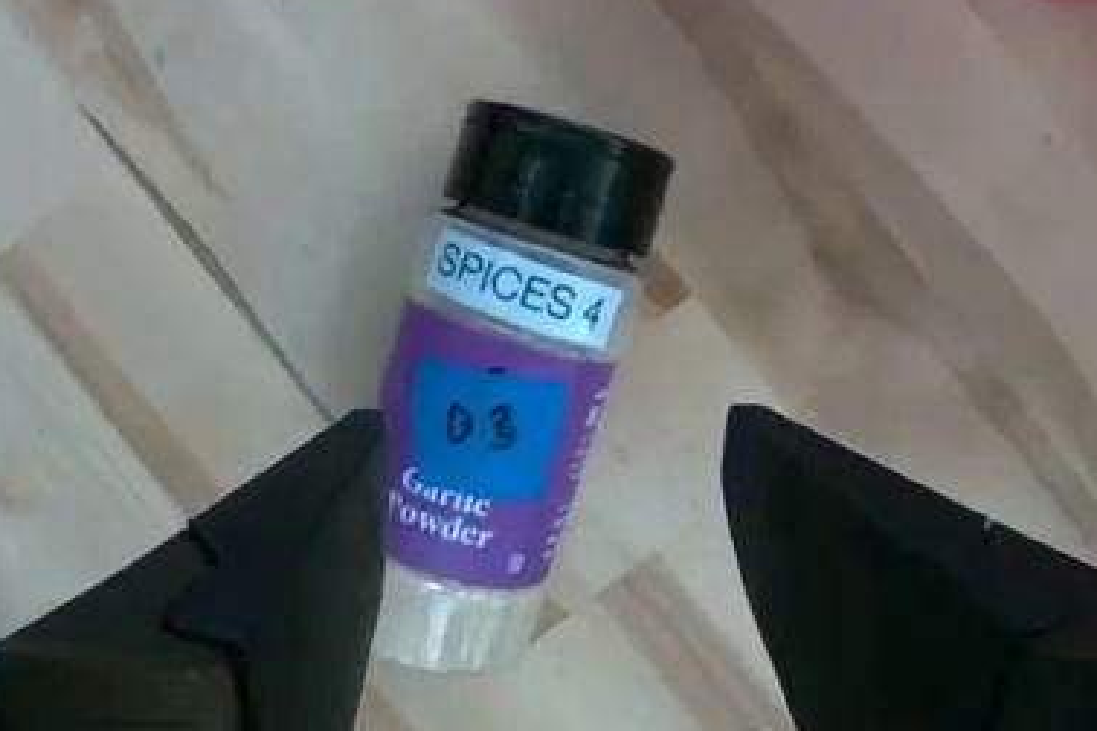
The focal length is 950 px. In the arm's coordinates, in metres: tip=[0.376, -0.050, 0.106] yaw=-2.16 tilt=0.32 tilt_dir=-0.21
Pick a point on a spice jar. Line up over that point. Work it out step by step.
Spice jar: at (509, 372)
Where the gripper would land: (591, 373)
Error right in the image: about -0.015 m
Error up in the image: about 0.001 m
Image right, in the arm's axes = (cos(yaw), sin(yaw)) = (cos(-2.16), sin(-2.16)) = (-0.556, -0.831)
Image up, in the arm's axes = (-sin(yaw), cos(yaw)) = (0.831, -0.556)
Move = error right * image right + error up * image up = -0.015 * (-0.556, -0.831) + 0.001 * (0.831, -0.556) = (0.009, 0.012) m
New position = tip + move = (0.376, -0.050) + (0.009, 0.012) = (0.385, -0.038) m
Distance to move = sqrt(0.009^2 + 0.012^2) = 0.015 m
Already lined up (within 0.02 m)? 0.015 < 0.02, so yes
